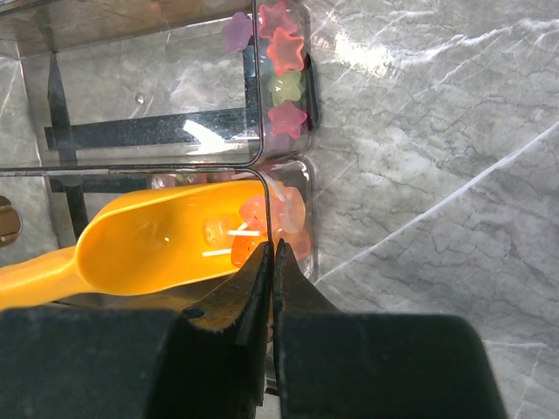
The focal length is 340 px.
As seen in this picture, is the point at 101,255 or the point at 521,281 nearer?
the point at 521,281

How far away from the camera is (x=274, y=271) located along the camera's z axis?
0.109 meters

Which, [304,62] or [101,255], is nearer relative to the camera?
[304,62]

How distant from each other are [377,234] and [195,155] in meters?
0.119

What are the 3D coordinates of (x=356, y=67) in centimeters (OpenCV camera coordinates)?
(3.4, -6.9, 16.8)

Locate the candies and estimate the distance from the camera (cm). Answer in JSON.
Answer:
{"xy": [284, 52], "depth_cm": 15.0}

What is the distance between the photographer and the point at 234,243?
181 millimetres

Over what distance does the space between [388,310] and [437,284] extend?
0.030 meters

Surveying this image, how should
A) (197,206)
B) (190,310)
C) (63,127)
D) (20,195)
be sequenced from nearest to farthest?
(190,310) < (197,206) < (63,127) < (20,195)

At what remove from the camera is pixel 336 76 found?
0.172 meters

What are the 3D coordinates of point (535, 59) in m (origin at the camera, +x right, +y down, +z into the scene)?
(0.104, -0.061, 0.141)

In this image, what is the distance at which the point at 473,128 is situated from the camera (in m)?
0.155

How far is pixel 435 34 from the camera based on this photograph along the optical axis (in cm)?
15.2

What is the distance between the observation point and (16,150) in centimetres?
27.7

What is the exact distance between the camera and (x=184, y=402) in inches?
1.47

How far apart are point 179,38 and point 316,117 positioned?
9.6 cm

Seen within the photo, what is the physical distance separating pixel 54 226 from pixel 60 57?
0.133 metres

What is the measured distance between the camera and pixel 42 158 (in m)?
0.268
